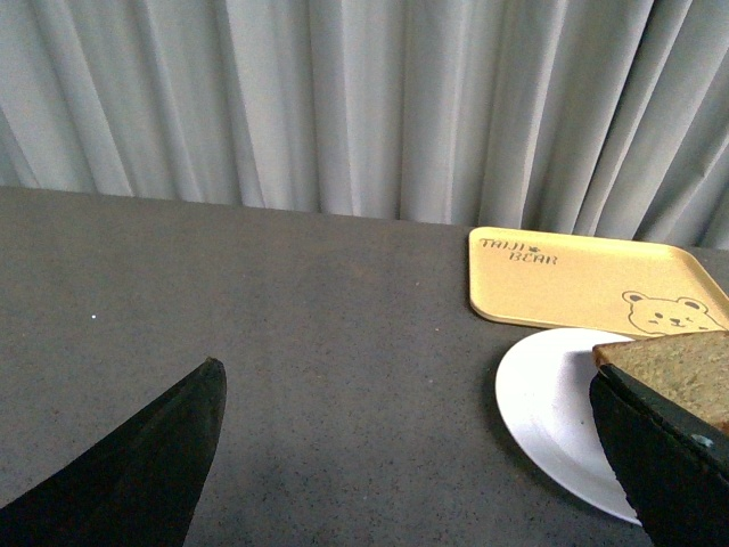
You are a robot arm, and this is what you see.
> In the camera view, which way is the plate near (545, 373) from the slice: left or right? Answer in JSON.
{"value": "left"}
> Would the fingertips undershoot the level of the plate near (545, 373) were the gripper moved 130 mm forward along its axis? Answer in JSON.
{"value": true}
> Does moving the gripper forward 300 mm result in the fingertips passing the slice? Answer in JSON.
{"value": true}
